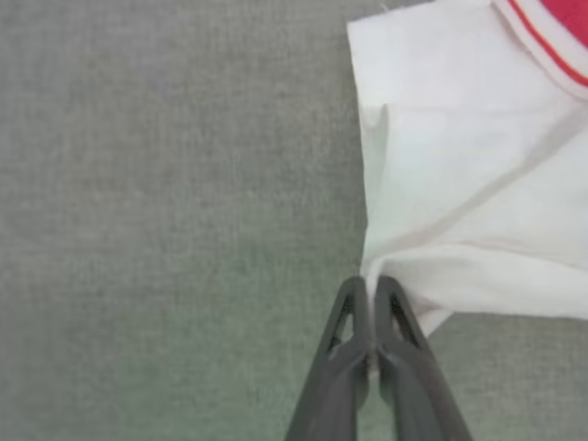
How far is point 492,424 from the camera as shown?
110 mm

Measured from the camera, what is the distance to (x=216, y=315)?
0.443 feet

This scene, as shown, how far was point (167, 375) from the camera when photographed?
0.445 feet

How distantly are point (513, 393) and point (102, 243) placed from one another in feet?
0.469

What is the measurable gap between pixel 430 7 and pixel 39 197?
150 mm

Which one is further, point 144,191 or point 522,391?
point 144,191

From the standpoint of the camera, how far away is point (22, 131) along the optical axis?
167mm

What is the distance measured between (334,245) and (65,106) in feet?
0.376

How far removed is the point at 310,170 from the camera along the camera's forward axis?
5.36 inches

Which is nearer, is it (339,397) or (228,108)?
(339,397)

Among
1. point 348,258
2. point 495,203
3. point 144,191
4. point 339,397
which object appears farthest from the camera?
point 144,191

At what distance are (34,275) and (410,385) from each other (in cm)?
13.9

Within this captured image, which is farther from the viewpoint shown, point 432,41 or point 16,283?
point 16,283

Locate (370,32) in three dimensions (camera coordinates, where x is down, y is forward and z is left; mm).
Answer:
(-60, 125, -24)

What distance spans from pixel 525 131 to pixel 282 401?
0.111 metres

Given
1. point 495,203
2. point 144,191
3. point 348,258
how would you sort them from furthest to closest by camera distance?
point 144,191, point 348,258, point 495,203

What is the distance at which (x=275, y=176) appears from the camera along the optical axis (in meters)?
0.139

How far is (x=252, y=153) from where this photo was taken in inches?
5.60

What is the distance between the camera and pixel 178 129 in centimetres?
15.1

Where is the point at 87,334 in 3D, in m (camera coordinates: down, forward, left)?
(0.038, 0.144, 0.067)

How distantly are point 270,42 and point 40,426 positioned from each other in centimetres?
15.2

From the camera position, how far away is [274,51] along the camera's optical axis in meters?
0.149

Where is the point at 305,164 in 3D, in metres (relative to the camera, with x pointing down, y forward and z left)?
(-0.019, 0.137, -0.004)
